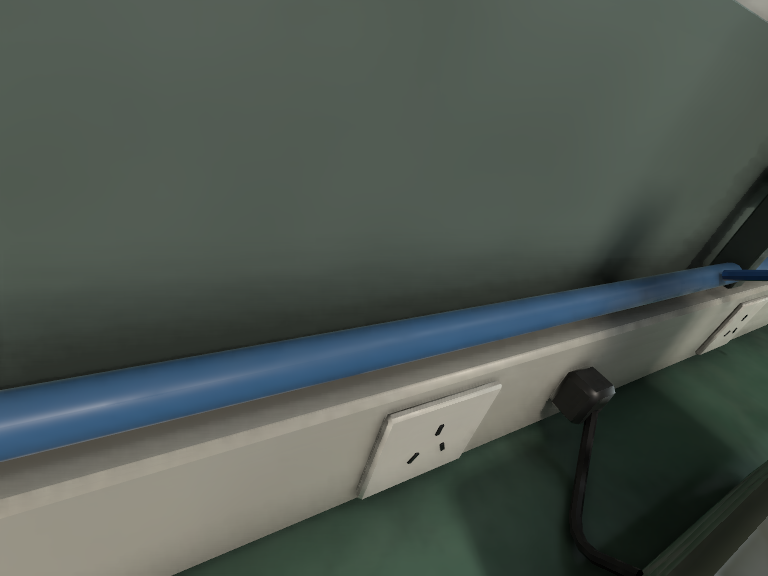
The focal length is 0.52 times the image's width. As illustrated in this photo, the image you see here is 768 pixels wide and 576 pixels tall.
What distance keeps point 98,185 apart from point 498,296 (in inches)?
9.73

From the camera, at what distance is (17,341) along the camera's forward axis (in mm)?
153

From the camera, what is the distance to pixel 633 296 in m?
0.306

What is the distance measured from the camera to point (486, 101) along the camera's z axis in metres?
0.190

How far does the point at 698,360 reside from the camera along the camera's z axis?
49.4cm

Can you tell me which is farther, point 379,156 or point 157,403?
point 379,156

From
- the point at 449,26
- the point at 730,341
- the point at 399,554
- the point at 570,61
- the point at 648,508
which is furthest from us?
the point at 730,341

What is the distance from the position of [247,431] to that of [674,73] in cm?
30.4

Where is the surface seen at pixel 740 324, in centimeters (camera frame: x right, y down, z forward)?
(42.1, 4.3, 48.5)

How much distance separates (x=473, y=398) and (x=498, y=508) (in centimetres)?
9.9

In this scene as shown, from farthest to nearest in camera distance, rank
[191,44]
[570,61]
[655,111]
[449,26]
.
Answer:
[655,111] → [570,61] → [449,26] → [191,44]

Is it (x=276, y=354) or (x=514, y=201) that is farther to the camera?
(x=514, y=201)

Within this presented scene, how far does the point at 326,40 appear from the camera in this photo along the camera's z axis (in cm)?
14.2

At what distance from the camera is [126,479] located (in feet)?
0.469

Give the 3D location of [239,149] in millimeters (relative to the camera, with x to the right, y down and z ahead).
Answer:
(-53, -50, 150)

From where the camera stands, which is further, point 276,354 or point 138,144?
point 276,354

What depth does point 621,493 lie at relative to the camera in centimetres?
30.9

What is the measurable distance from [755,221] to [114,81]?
526 millimetres

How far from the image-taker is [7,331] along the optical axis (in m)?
0.149

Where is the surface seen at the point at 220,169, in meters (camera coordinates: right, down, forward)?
(-0.060, -0.043, 0.151)

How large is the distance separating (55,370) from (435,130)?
0.190 m

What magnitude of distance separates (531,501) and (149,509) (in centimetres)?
23.8

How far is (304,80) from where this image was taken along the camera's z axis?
14.6cm
